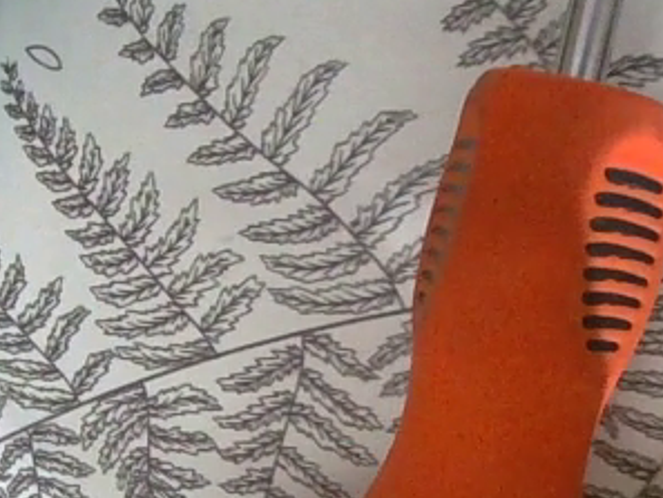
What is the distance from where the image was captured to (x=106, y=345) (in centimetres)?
11.3

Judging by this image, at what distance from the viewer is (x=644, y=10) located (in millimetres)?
87

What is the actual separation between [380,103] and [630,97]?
0.093 ft

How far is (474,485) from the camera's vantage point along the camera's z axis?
0.257ft

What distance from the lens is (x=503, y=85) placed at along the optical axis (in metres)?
0.084

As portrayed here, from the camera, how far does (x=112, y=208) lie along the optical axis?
0.111 m

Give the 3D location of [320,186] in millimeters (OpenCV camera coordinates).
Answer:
(-1, -7, 101)

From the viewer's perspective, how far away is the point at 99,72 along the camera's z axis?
110 millimetres

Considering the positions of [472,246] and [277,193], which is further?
[277,193]

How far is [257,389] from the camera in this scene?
0.107 metres

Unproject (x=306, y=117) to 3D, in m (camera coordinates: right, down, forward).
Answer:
(-0.003, -0.015, 0.101)

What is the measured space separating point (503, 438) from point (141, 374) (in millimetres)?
52

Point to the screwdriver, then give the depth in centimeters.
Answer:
(514, 342), 8.0 centimeters

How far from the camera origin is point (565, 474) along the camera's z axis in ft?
0.259

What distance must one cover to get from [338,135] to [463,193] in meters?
0.021

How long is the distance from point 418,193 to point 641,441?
3.7cm

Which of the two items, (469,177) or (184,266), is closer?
(469,177)
